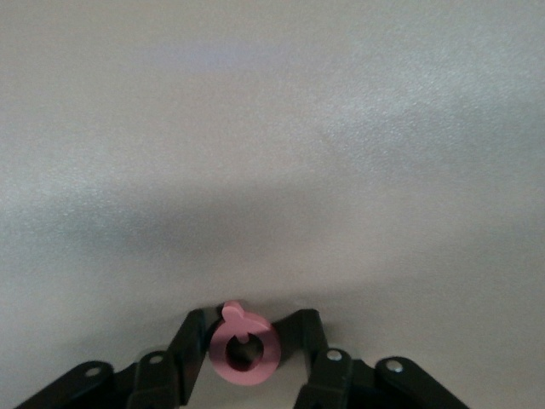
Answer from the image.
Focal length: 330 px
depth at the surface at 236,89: 14.4 centimetres
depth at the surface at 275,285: 15.4 centimetres
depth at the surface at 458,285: 15.2 centimetres
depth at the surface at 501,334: 15.4 centimetres
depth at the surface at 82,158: 14.9 centimetres
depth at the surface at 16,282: 15.6 centimetres
